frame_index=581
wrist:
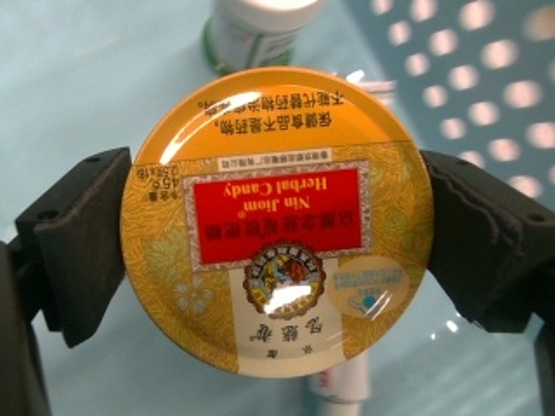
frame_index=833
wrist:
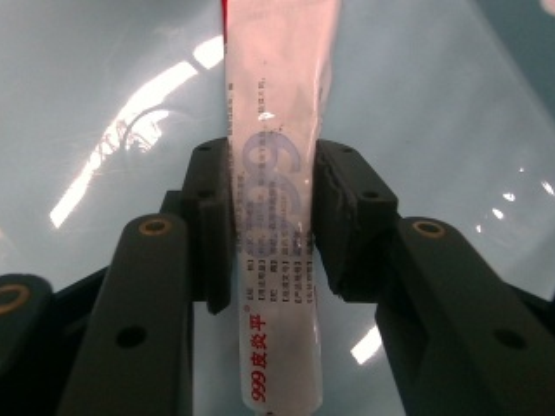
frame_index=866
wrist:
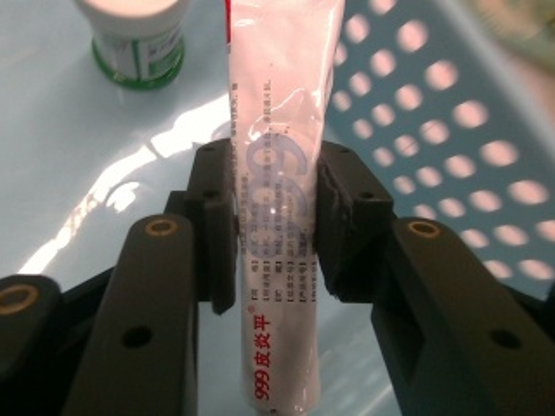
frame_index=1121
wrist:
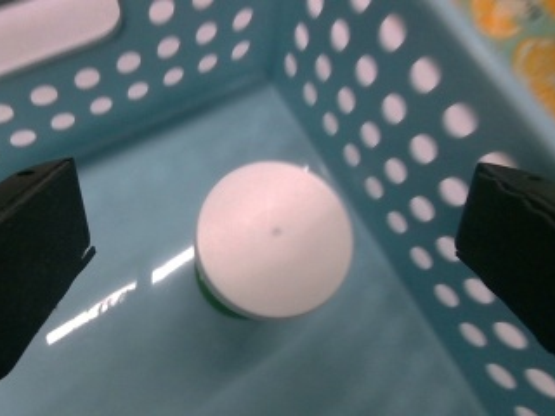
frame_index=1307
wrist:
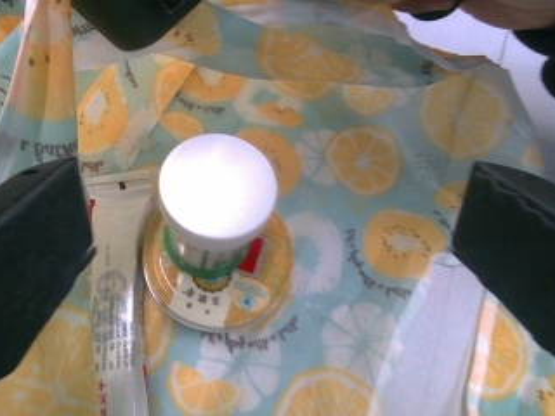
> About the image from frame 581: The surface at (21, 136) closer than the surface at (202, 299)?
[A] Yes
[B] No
B
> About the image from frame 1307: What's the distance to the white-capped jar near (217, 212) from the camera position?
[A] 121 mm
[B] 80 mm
A
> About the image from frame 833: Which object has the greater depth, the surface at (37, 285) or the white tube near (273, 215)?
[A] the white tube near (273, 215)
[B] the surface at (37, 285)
A
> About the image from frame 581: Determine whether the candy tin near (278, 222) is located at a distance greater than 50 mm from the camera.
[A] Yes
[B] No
A
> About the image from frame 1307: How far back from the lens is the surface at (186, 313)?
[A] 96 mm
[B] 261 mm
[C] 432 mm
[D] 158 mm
D
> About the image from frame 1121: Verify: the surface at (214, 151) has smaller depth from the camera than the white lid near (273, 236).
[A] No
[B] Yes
A
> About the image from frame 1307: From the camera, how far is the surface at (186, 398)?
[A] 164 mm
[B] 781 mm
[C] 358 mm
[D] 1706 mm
A
